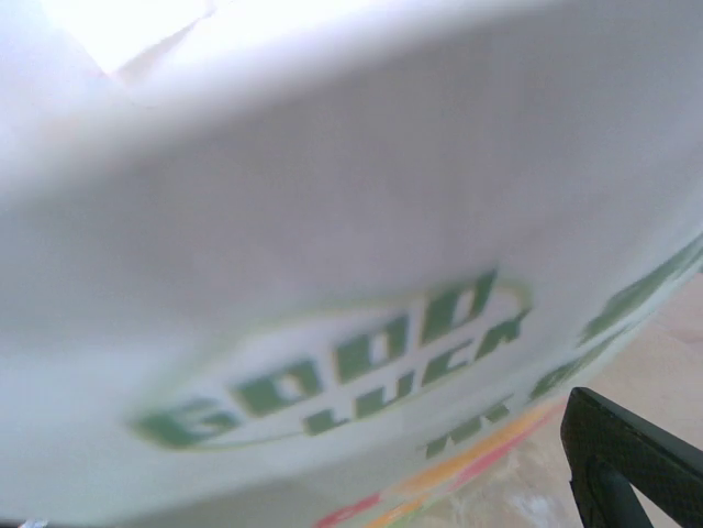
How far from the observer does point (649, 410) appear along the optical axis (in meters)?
0.24

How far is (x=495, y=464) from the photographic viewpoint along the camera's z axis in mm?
241

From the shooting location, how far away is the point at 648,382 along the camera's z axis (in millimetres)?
253

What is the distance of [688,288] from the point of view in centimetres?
28.2

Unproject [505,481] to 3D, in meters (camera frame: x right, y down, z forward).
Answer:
(0.086, 0.121, 0.236)

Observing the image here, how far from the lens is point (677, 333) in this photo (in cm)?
26.6

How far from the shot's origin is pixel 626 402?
0.815 feet

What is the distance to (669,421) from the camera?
0.784ft

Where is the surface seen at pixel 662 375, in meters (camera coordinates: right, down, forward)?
(0.186, 0.067, 0.253)

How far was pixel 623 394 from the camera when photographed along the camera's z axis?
0.823 feet

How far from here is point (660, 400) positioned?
0.25m
